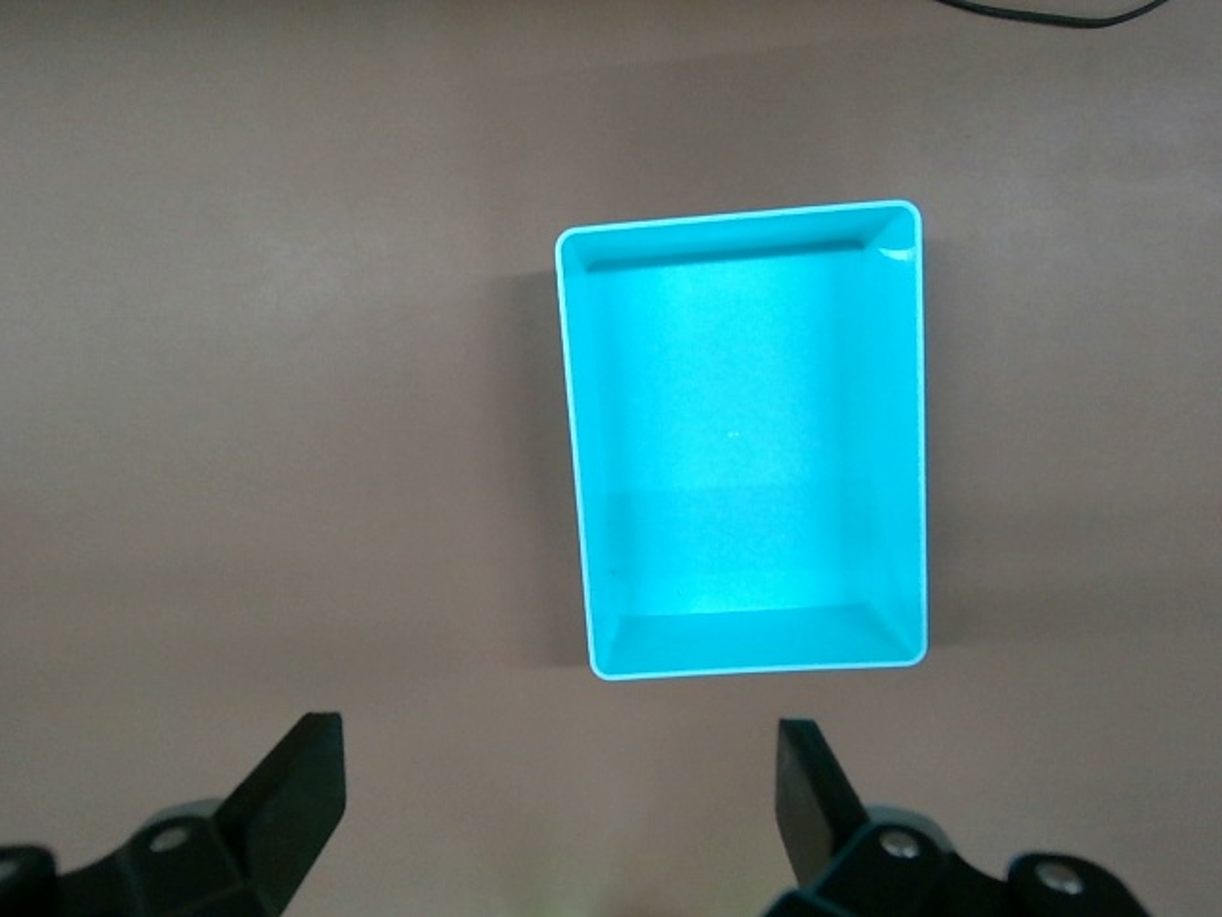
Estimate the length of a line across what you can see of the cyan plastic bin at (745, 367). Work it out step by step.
Real span ≈ 32.9 cm
Edge pixels: (736, 214), (770, 671)
Apparent span = sqrt((770 - 736)^2 + (671 - 214)^2) = 458 px
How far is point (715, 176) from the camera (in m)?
0.589
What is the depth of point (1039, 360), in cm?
59.4
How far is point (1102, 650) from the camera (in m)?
0.626
